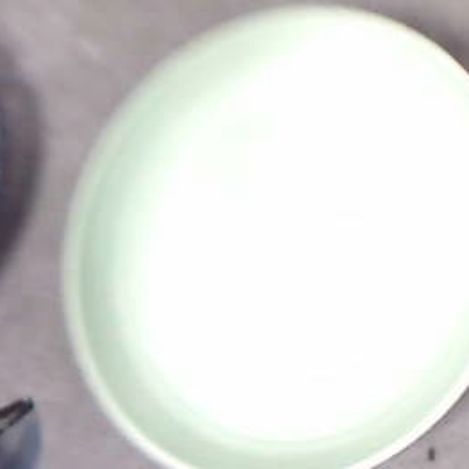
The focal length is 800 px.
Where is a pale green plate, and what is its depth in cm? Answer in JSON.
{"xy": [293, 243], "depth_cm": 35.0}
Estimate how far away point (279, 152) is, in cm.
36.2
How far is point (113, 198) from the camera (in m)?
0.390
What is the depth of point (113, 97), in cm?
40.4
